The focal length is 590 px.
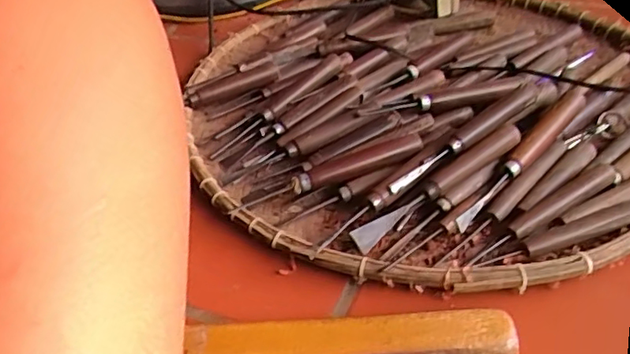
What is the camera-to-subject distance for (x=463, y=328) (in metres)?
0.39

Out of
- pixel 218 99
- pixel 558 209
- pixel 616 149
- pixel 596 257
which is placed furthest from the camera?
pixel 218 99

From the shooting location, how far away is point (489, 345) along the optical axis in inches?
15.09

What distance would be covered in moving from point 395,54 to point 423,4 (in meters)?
0.15

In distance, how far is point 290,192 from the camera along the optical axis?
529 millimetres

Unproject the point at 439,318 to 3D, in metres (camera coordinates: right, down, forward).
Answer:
(0.085, 0.096, 0.401)

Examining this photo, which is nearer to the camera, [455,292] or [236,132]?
[455,292]

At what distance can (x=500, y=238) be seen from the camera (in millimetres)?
474

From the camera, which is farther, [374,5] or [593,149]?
[374,5]

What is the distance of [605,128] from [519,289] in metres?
0.23

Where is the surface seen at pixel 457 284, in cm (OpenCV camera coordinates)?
(10.5, 7.9, 43.3)

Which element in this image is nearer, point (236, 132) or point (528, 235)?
point (528, 235)

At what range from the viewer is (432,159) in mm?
507

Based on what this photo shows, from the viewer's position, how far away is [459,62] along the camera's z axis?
26.51 inches

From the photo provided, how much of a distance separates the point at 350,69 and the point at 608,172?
0.27 m

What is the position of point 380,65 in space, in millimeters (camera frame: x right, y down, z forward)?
(73, -125, 660)

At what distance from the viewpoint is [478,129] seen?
0.52 m

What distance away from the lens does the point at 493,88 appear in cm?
60.9

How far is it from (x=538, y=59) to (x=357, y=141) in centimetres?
25.7

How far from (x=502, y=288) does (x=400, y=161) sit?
0.15 meters

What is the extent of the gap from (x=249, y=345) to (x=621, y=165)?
0.36 metres

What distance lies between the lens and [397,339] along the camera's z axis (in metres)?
0.39

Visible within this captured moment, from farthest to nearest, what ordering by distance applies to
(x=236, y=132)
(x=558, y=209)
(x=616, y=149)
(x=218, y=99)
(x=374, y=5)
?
(x=374, y=5) → (x=218, y=99) → (x=236, y=132) → (x=616, y=149) → (x=558, y=209)
